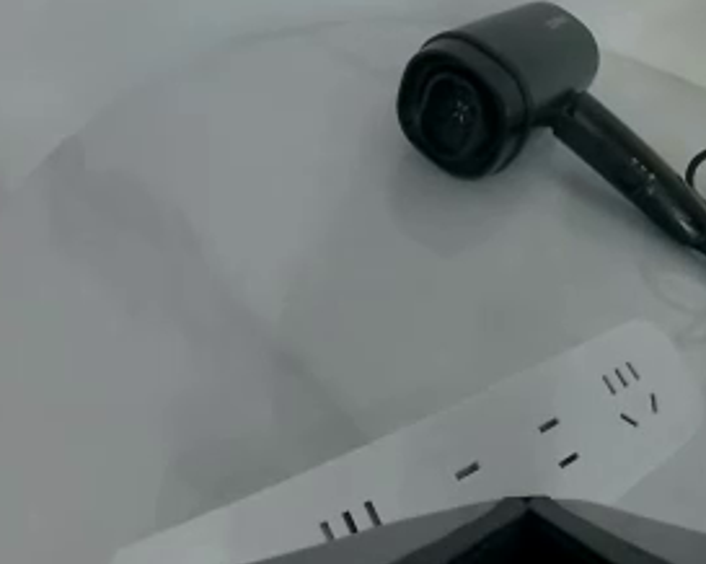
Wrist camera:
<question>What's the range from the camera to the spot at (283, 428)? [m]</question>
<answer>Approximately 0.147 m.</answer>
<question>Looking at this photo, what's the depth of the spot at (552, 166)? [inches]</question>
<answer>About 8.1 in from the camera.</answer>
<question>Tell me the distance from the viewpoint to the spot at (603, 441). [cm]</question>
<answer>Maybe 10.7 cm.</answer>
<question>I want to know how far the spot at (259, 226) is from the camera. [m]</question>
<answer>Around 0.191 m.</answer>
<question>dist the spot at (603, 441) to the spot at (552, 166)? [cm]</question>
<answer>roughly 16.4 cm</answer>
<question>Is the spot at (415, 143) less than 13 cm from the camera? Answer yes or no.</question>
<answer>no</answer>
